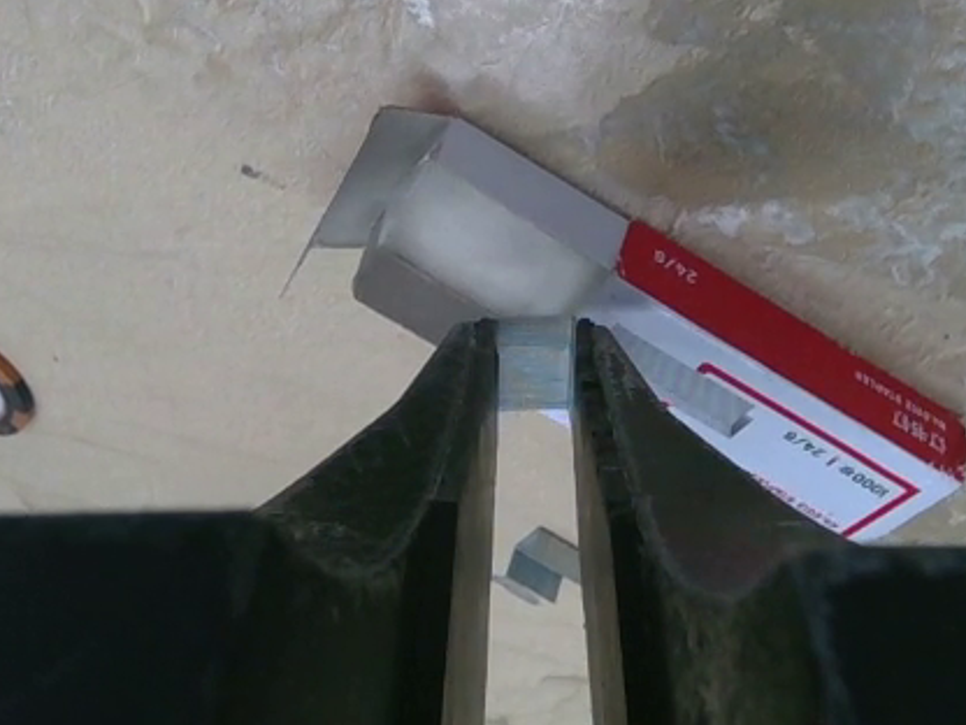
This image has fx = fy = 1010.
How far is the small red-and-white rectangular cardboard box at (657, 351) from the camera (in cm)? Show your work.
True size ≈ 10.9 cm
Opposite edges: (347, 174), (928, 506)
Apparent size = √((928 − 347)² + (506 − 174)²) = 669 px
Distance = focal length × true size ÷ apparent size = 1010 × 10.9 ÷ 669 = 16.5 cm
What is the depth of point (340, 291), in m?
0.195
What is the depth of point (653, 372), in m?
0.163
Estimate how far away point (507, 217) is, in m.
0.157
